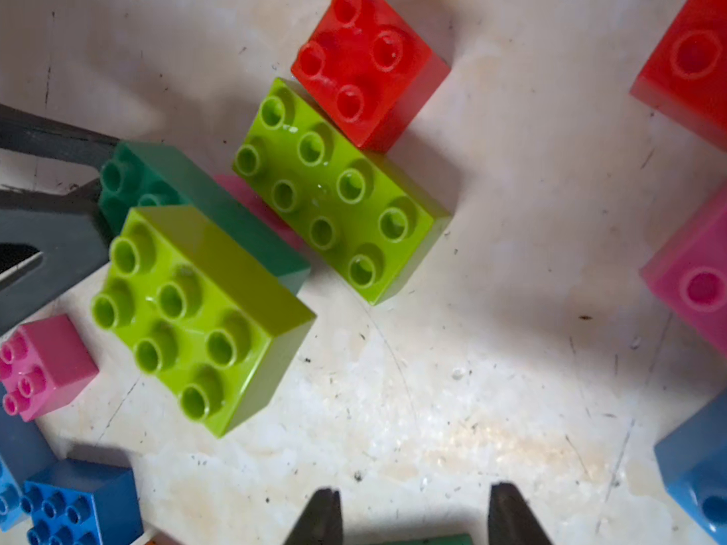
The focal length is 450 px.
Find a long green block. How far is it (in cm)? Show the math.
Position in the image: (367, 219)
Edges: (253, 123), (417, 264)
Apparent span = √((417 - 253)² + (264 - 123)²) = 216 px
True span ≈ 6.5 cm
Depth = focal length × true span / apparent span = 450 × 6.5 / 216 = 13.5 cm
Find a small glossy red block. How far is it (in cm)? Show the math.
Position in the image: (367, 69)
Edges: (321, 108), (407, 24)
Apparent span = √((407 - 321)² + (108 - 24)²) = 120 px
True span ≈ 3.2 cm
Depth = focal length × true span / apparent span = 450 × 3.2 / 120 = 12.0 cm
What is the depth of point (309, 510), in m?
0.091
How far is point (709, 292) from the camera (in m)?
0.101
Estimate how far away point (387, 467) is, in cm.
16.2
